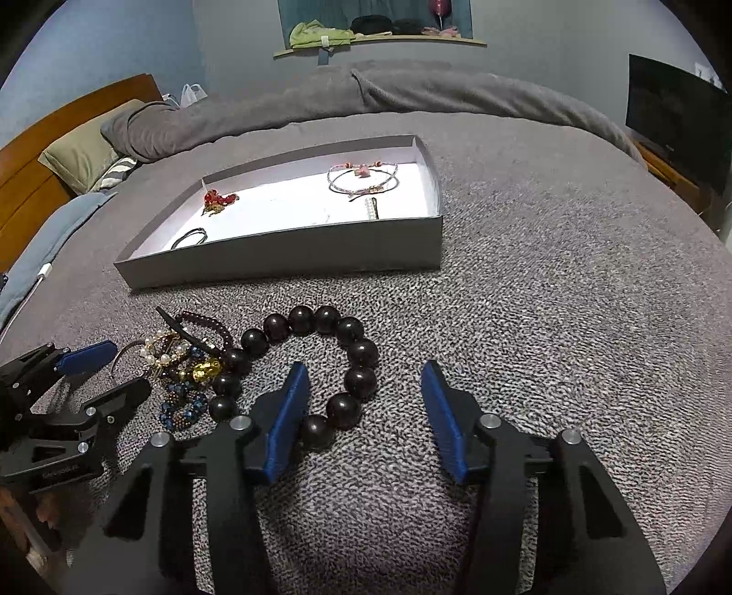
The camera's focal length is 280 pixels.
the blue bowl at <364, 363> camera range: Blue bowl not visible.
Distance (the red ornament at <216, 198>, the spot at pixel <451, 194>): 27.4 cm.
